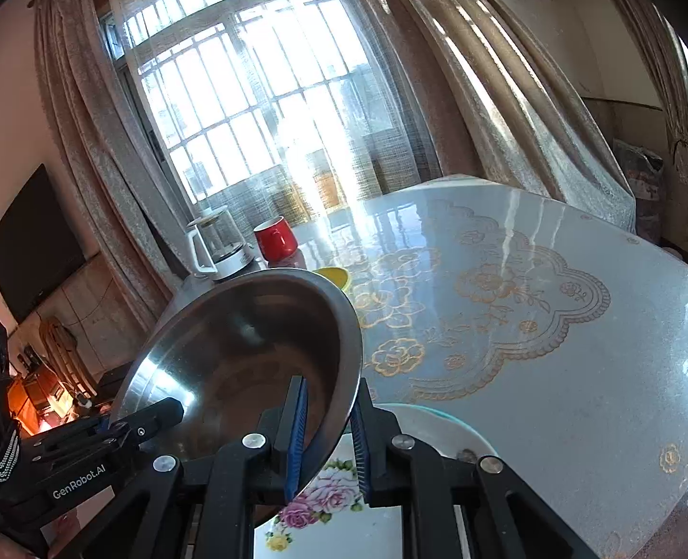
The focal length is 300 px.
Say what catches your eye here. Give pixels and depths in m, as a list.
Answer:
- white floral plate [334, 522]: 0.148 m
- glossy table [549, 355]: 0.226 m

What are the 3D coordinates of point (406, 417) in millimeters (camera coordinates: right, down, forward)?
(46, 97, 189)

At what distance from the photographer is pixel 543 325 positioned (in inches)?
10.22

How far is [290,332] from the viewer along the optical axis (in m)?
0.176

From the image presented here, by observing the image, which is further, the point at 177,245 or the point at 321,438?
the point at 177,245

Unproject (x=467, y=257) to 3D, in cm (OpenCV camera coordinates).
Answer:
(19.2, -3.7, 42.8)

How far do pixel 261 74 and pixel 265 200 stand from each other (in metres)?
0.660

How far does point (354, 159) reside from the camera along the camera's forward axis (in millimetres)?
1101

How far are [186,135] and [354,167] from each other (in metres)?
0.869

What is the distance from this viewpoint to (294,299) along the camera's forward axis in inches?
6.76

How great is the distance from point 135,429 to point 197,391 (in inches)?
2.17

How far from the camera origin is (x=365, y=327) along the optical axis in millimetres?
361

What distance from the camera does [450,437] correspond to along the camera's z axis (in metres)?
0.162

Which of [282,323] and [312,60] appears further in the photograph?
[312,60]

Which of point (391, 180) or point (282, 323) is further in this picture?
point (391, 180)

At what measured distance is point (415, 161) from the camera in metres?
1.118

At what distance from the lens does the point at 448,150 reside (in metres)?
0.993

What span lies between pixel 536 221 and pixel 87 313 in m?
1.922
